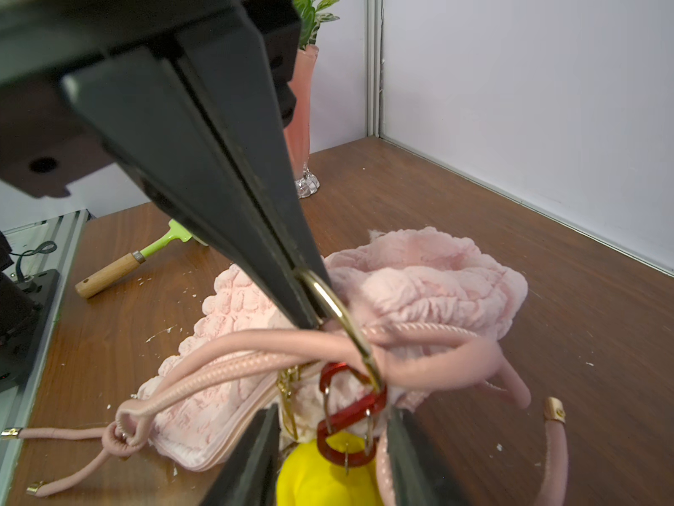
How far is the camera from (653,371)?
291mm

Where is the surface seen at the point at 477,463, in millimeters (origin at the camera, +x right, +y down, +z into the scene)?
(113, 158, 236)

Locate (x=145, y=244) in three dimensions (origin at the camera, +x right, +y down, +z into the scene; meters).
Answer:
(-0.354, -0.014, 0.499)

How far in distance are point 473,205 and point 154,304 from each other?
1.817 feet

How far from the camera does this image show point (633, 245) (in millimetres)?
411

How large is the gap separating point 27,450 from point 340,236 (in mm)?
439

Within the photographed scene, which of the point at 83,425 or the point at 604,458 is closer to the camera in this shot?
the point at 604,458

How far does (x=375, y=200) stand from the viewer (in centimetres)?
59.3

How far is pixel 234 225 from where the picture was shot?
0.084 m

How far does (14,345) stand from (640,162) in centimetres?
82.8

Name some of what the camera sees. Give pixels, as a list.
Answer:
- red clip (354, 412)
- gold ring (337, 311)

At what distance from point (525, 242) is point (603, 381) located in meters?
0.224

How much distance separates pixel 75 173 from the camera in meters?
0.082

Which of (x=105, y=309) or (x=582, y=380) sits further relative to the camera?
(x=105, y=309)

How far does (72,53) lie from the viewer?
0.197 feet

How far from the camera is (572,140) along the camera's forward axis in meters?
0.440

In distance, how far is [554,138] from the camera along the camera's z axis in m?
0.461

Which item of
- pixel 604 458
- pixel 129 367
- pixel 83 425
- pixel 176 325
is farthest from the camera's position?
pixel 176 325
